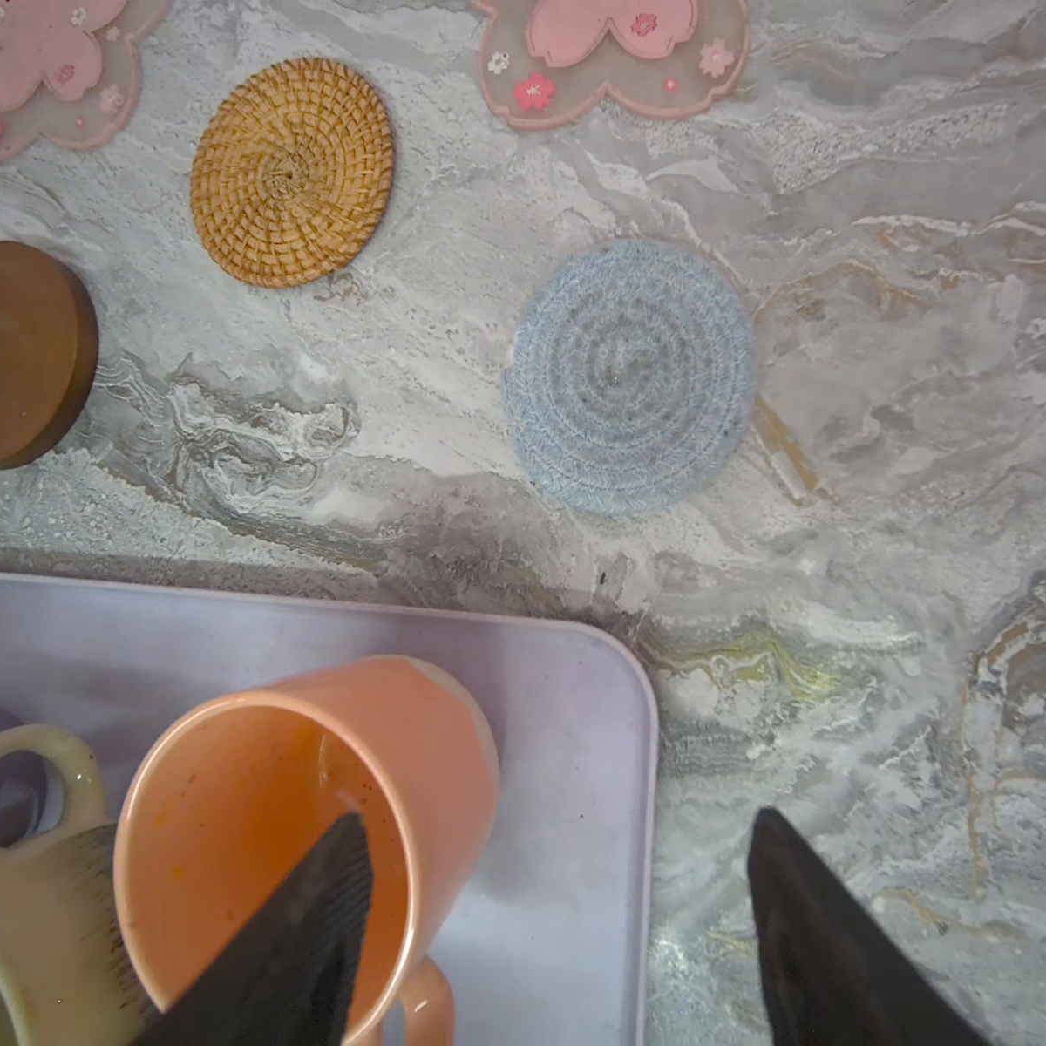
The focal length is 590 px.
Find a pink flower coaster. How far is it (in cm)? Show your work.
Pixel: (563, 52)
Edge pixels: (482, 64), (743, 64)
Size in the image = 743 - 482 = 261 px
Actual size ≈ 11.7 cm
Depth = focal length * actual size / size in the image = 590 * 11.7 / 261 = 26.4 cm
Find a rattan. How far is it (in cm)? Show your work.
Pixel: (290, 179)
Edge pixels: (292, 61), (292, 286)
Size in the image = 286 - 61 = 225 px
Actual size ≈ 10.8 cm
Depth = focal length * actual size / size in the image = 590 * 10.8 / 225 = 28.3 cm
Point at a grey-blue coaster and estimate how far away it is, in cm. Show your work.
Pixel: (633, 372)
Edge pixels: (590, 511), (674, 246)
Size in the image = sqrt((674 - 590)^2 + (511 - 246)^2) = 278 px
Actual size ≈ 10.8 cm
Depth = focal length * actual size / size in the image = 590 * 10.8 / 278 = 22.9 cm
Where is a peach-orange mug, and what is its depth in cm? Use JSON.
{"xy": [366, 735], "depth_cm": 15.8}
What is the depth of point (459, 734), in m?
0.198
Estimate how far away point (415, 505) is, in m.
0.261
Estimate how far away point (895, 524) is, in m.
0.224
